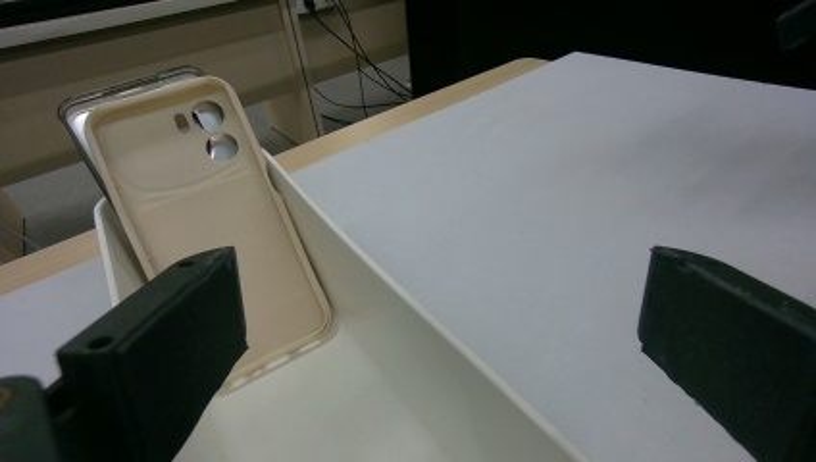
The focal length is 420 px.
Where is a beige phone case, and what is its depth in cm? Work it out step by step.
Position in the image: (197, 203)
Endpoints: (139, 258), (277, 195)
Apparent size = √((277 - 139)² + (258 - 195)²) = 152 px
True size ≈ 8.2 cm
Distance = focal length × true size / apparent size = 420 × 8.2 / 152 = 22.7 cm
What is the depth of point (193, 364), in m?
0.074
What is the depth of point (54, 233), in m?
1.649
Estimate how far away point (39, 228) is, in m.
1.694
